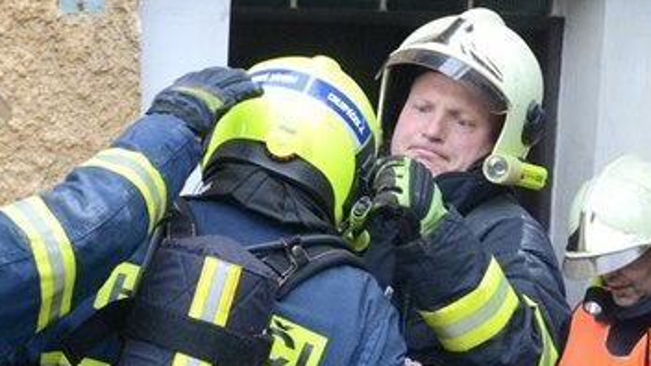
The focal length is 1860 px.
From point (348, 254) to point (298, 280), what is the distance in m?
0.12

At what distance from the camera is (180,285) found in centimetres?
326

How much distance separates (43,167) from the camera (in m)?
5.17

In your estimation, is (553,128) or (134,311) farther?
(553,128)

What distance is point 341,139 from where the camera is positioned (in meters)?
3.63

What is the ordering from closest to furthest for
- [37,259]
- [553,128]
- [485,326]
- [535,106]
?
[37,259] → [485,326] → [535,106] → [553,128]

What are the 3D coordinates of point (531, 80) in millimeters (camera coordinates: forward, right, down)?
(4662, 513, -255)

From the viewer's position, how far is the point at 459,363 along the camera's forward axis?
13.0 ft

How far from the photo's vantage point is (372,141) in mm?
3764

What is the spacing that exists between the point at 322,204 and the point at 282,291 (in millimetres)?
240

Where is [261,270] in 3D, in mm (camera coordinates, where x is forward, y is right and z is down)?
(3285, -113, 155)

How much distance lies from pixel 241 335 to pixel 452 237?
0.72m

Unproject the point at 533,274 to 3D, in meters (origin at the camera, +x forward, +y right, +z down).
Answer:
(4.30, 0.48, 0.21)

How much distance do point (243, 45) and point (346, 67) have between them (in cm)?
36

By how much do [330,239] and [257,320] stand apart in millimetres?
325

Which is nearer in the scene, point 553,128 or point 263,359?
point 263,359

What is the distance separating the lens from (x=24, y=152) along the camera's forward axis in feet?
16.9

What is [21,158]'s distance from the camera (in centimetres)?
515

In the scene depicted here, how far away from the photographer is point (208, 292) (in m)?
3.25

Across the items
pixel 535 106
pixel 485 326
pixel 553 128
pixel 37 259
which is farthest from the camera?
pixel 553 128

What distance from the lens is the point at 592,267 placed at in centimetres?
434

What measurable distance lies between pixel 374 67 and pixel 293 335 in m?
2.71

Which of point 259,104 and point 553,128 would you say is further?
point 553,128
